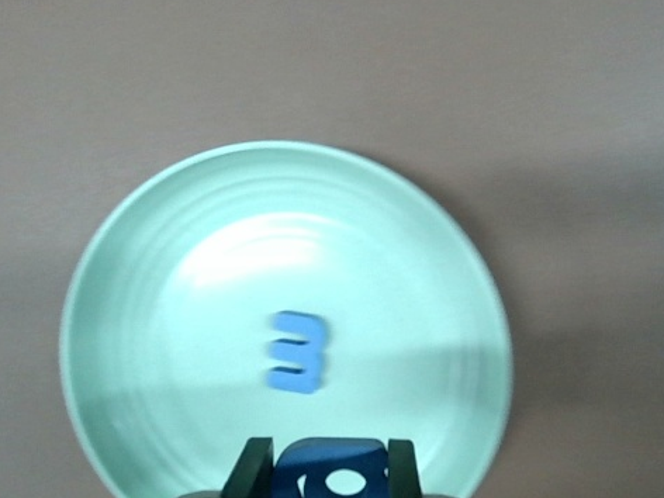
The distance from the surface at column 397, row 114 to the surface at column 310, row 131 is 40 mm.
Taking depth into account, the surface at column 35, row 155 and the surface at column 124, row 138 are 46 mm apart.
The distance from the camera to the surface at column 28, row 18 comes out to 268 mm.
